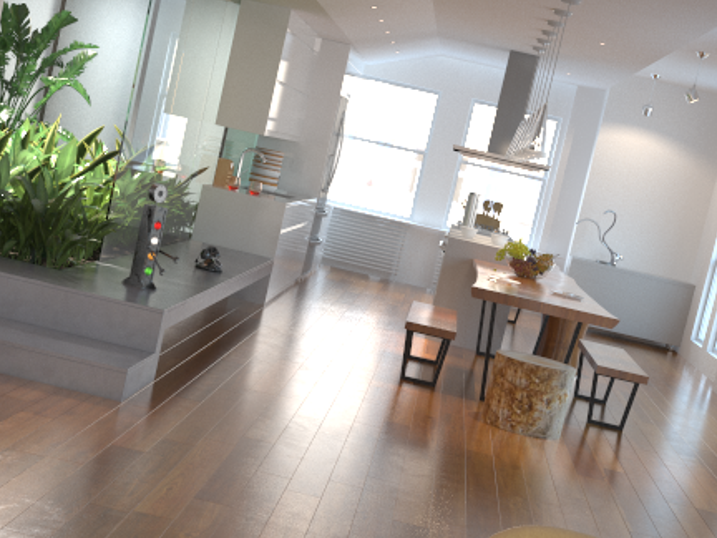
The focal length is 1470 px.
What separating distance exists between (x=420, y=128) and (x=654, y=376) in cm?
493

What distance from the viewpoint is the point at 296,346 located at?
9642 millimetres

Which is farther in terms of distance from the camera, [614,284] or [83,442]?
[614,284]

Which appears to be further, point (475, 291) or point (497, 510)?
point (475, 291)

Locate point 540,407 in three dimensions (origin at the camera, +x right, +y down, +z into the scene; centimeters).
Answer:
(101, 77, 815)

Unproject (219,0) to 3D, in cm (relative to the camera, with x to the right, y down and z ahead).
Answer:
(-99, -191, 1058)

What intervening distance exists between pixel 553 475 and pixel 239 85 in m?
5.23

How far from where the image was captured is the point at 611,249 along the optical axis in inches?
616

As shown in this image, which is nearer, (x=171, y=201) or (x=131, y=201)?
(x=131, y=201)

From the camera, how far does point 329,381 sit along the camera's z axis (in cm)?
853

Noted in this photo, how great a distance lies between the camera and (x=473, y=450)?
24.2 feet

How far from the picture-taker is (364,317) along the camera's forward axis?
40.0 ft

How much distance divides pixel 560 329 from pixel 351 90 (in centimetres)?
453

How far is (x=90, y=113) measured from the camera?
12187mm

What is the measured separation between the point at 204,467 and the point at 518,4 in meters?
5.34

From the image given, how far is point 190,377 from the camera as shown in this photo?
7613 millimetres

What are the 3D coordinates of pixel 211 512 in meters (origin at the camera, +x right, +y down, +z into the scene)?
(-0.51, 0.85, 5.10)

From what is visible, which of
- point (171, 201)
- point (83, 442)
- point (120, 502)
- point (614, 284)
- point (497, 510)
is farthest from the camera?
point (614, 284)

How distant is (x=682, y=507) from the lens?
7128mm

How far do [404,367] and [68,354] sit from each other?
305 cm

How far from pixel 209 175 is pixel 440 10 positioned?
2.23m

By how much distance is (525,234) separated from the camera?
16517 millimetres

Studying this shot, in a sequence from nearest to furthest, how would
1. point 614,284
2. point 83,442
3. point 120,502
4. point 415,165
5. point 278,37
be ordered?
point 120,502 → point 83,442 → point 278,37 → point 614,284 → point 415,165
